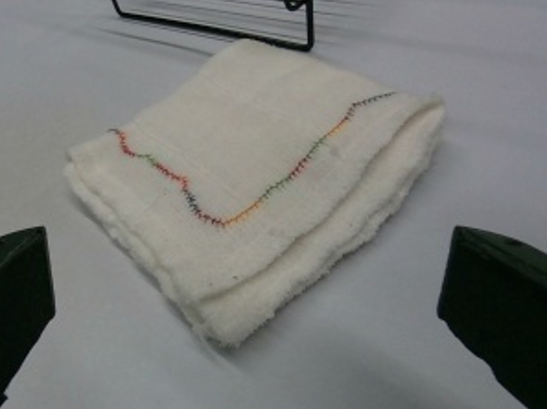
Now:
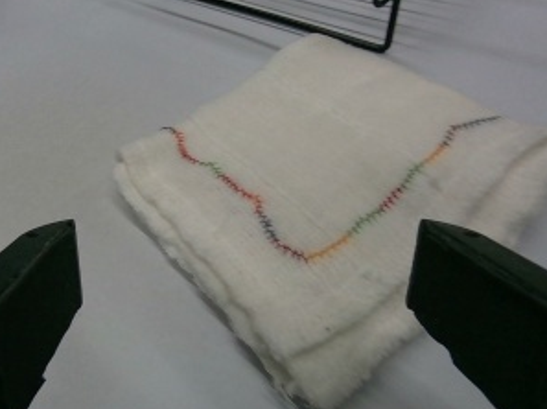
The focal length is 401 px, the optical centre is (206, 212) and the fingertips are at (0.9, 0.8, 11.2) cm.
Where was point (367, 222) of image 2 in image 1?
[276, 188]
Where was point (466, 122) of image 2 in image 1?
[365, 99]
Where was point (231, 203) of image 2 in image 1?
[162, 186]
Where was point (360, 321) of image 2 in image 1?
[264, 269]
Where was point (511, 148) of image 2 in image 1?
[399, 116]
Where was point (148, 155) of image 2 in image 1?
[94, 153]
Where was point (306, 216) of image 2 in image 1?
[224, 189]
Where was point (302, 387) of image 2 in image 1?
[212, 327]
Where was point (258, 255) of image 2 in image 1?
[183, 225]
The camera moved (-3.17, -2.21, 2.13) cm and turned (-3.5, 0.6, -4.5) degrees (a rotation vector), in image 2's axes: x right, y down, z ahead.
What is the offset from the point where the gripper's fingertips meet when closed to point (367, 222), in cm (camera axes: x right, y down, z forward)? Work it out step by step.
Same point in image 1: (276, 188)
Lens distortion: small
Without the rotation = (276, 188) rotated by (3.5, -0.6, 4.5) degrees = (275, 169)
Disparity in x = 275 − 367 = -92 px
Pixels from centre = 275 − 206 = 69 px
Depth = (focal length × move right − pixels from centre × move ahead) / disparity = (401 × (-3.17) − 69 × 2.13) / (-92) = (-1271.17 − 146.97) / (-92) = -1418.14 / (-92) = 15.4 cm
Right of the camera = (x − centre x) × depth / focal length = (367 − 206) × 15.4 / 401 = 6.2 cm
Down from the camera = (y − centre y) × depth / focal length = (222 − 212) × 15.4 / 401 = 0.4 cm
From the fingertips = (right, down, depth) − fingertips = (6.2, 0.4, 15.4) − (0.9, 0.8, 11.2) = (5.3, -0.4, 4.2) cm
Between the fingers? no
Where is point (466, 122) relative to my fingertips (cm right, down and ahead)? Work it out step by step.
Same point in image 1: (365, 99)
Lens distortion: small
Without the rotation = (365, 99) rotated by (3.5, -0.6, 4.5) degrees = (372, 86)
Disparity in x = 372 − 466 = -94 px
Pixels from centre = 372 − 206 = 166 px
Depth = (focal length × move right − pixels from centre × move ahead) / disparity = (401 × (-3.17) − 166 × 2.13) / (-94) = (-1271.17 − 353.58) / (-94) = -1624.75 / (-94) = 17.3 cm
Right of the camera ≈ 11.4 cm
Down from the camera ≈ -3.9 cm
From the fingertips = (right, down, depth) − fingertips = (11.4, -3.9, 17.3) − (0.9, 0.8, 11.2) = (10.5, -4.7, 6.1) cm
Between the fingers? no
